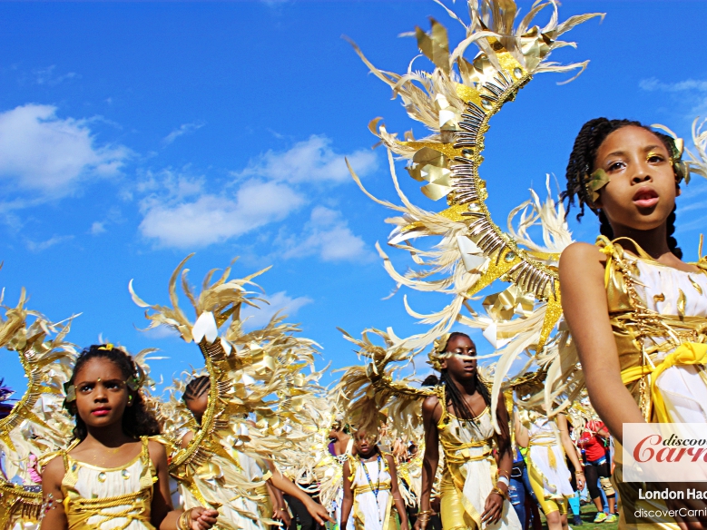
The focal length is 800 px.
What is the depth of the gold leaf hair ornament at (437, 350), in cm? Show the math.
Edge pixels: (447, 332), (437, 370)
True size ~ 36.5 cm
Apparent size = sqrt((447 - 437)**2 + (370 - 332)**2) = 39 px
Depth = focal length * true size / apparent size = 800 * 36.5 / 39 = 748.7 cm
